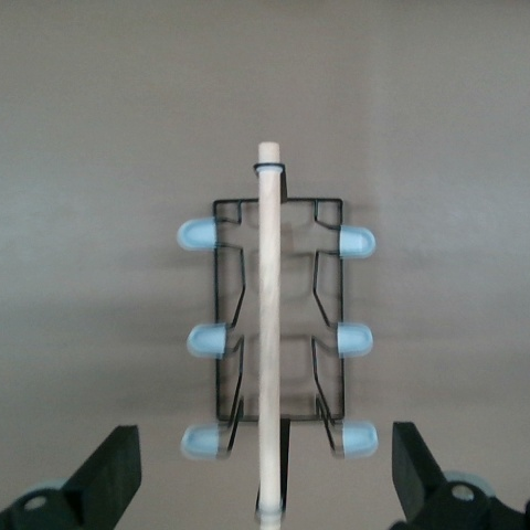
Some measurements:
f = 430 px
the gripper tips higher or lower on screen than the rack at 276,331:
lower
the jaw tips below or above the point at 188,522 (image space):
above
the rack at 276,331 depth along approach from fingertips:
0.095 m
